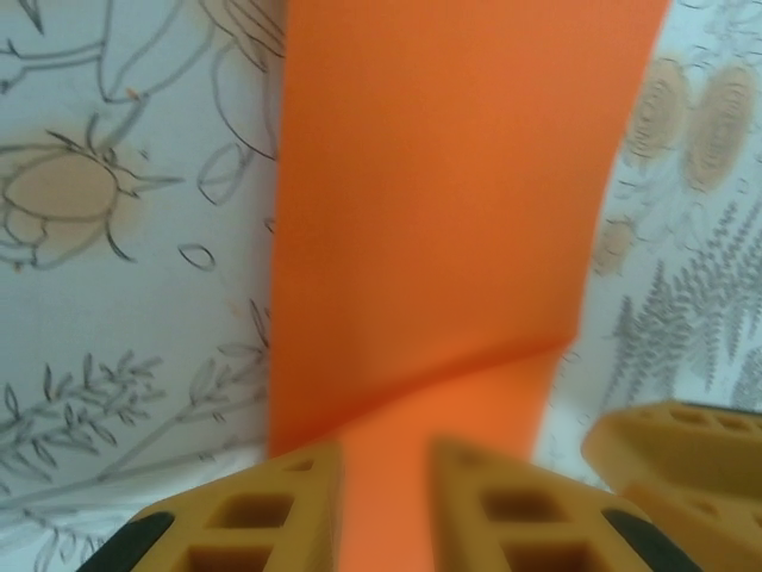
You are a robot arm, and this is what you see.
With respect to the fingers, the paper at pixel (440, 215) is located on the right.
